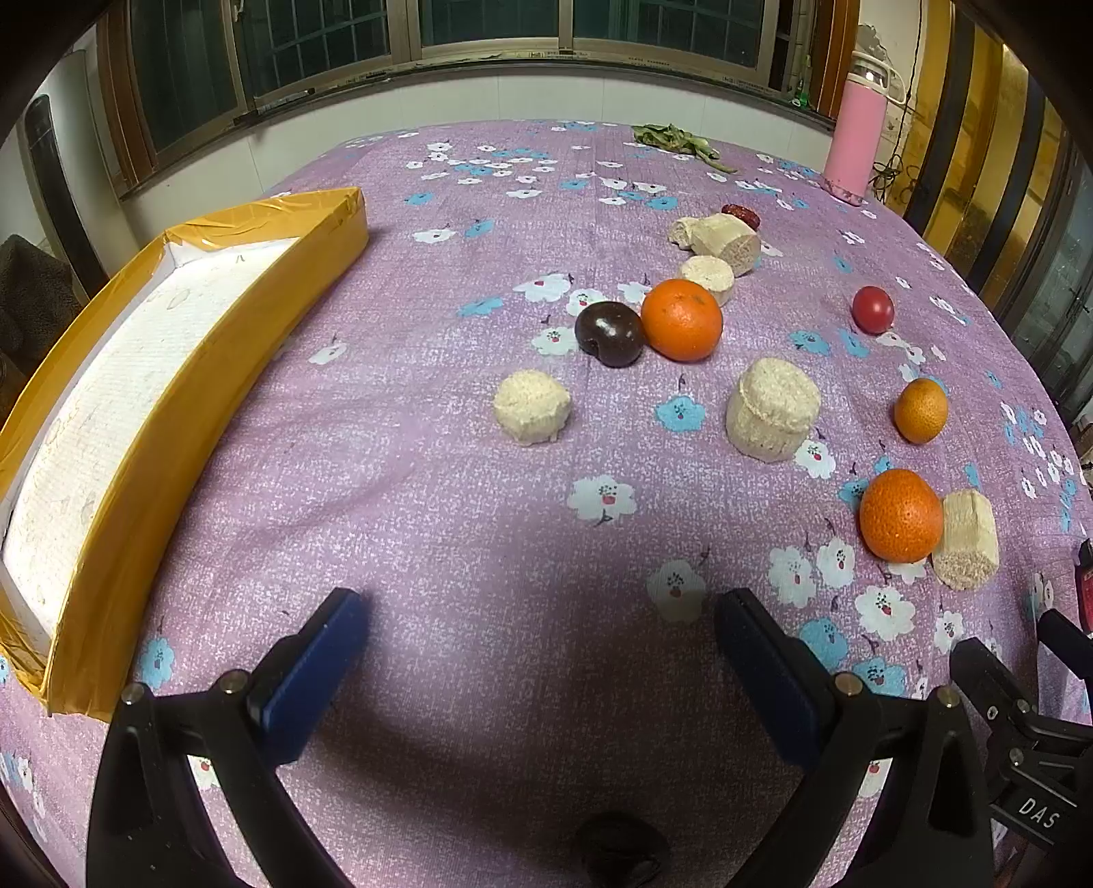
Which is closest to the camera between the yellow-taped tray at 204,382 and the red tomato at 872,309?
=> The closer one is the yellow-taped tray.
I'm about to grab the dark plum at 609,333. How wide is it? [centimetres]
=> 2.8 centimetres, roughly.
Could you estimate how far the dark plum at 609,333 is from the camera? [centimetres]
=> Somewhere near 15.0 centimetres.
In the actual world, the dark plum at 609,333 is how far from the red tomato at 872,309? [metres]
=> Roughly 0.176 metres.
